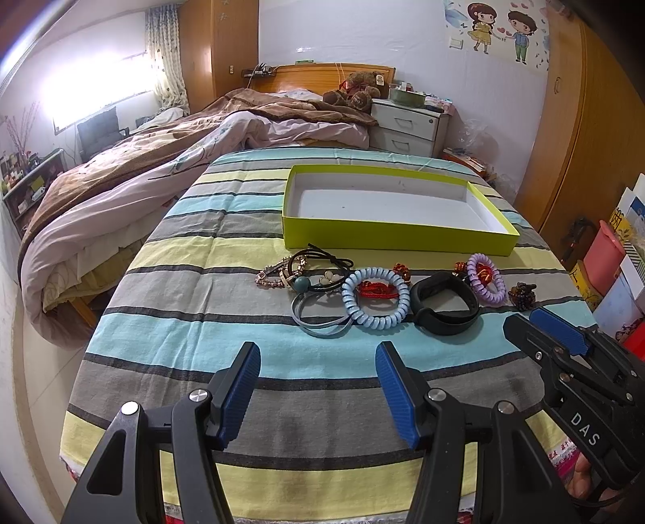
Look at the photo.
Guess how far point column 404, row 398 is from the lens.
7.6 centimeters.

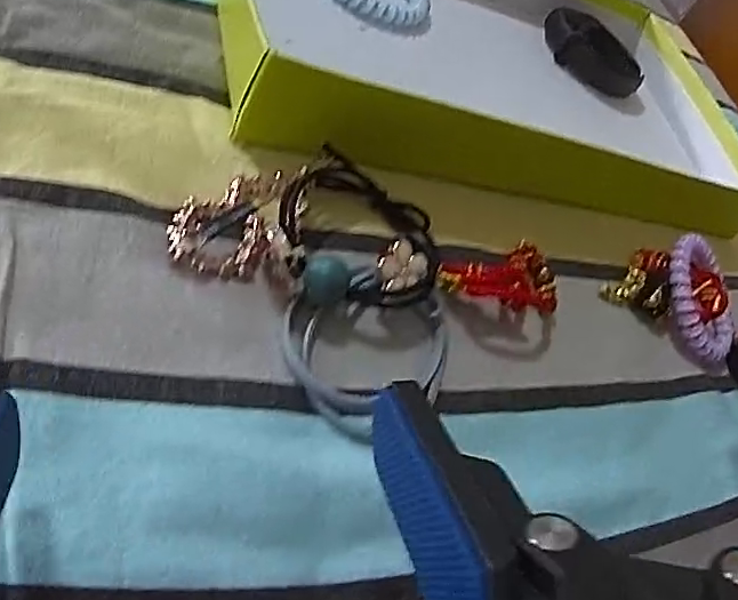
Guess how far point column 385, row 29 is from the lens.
28.2 centimeters.

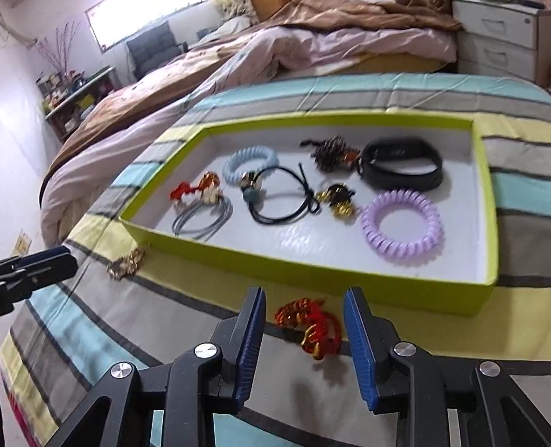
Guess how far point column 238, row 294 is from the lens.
18.0 centimeters.

